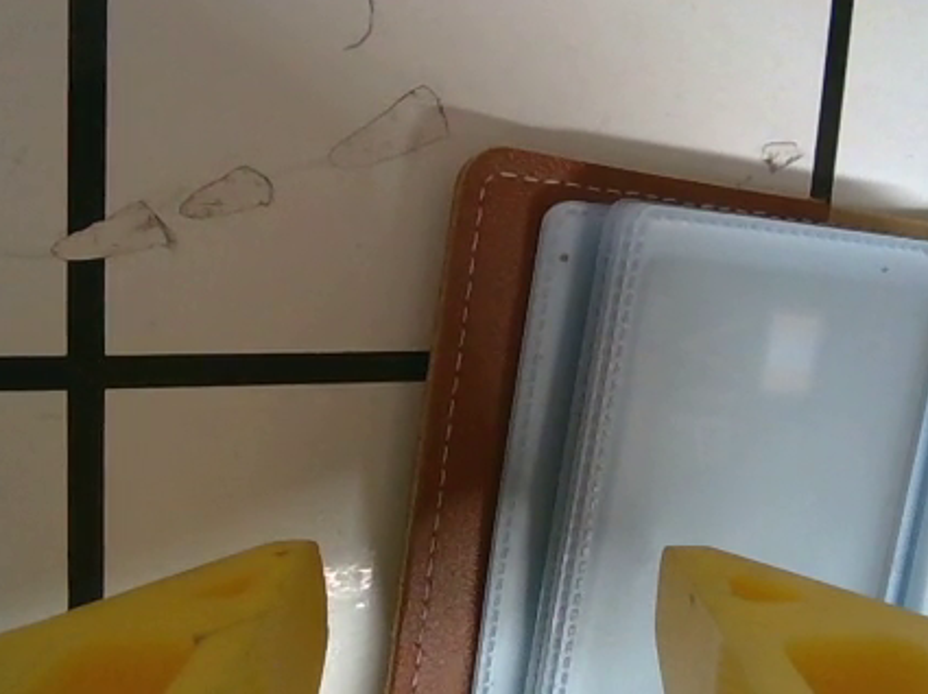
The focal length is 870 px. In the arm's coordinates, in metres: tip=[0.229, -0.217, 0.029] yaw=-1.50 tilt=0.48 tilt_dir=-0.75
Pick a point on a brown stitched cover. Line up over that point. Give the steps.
Brown stitched cover: at (505, 190)
Spot straight below the gripper: (448, 530)
Offset right in the picture ≈ 0.007 m
Offset up in the picture ≈ 0.042 m
Picture right, in the arm's axes = (cos(yaw), sin(yaw)) = (cos(-1.50), sin(-1.50)) = (0.071, -0.997)
Picture up, in the arm's axes = (-sin(yaw), cos(yaw)) = (0.997, 0.071)
Move = offset right · picture right + offset up · picture up = 0.007 · (0.071, -0.997) + 0.042 · (0.997, 0.071) = (0.042, -0.004) m
Target = tip + move = (0.229, -0.217) + (0.042, -0.004) = (0.271, -0.221) m
Distance to move = √(0.042² + (-0.004)²) = 0.042 m
Lined up to begin with (within 0.02 m)? 0.042 ≥ 0.02, so no
